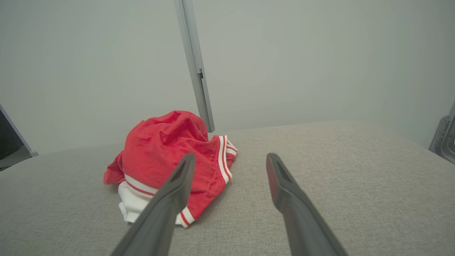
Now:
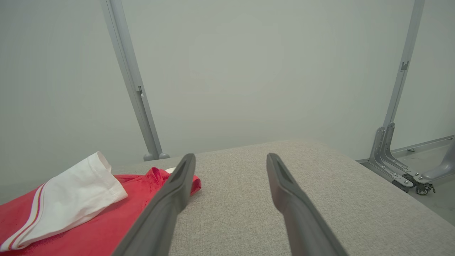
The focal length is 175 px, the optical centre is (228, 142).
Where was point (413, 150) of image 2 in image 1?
out of view
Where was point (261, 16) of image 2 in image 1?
out of view
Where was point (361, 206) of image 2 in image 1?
[417, 173]
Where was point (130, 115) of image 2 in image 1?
[190, 95]
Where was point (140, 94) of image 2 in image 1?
[200, 76]
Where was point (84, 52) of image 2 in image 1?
[156, 39]
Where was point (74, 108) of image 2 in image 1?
[146, 88]
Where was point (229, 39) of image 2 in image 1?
[286, 21]
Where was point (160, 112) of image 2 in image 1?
[216, 92]
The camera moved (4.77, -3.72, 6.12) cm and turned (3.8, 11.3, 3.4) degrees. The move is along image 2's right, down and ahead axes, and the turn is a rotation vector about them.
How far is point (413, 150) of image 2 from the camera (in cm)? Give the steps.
Same point in image 1: out of view, so can't triangulate
Depth ≈ 83.9 cm
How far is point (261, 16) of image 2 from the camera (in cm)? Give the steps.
Same point in image 1: out of view, so can't triangulate
Depth ≈ 55.1 cm
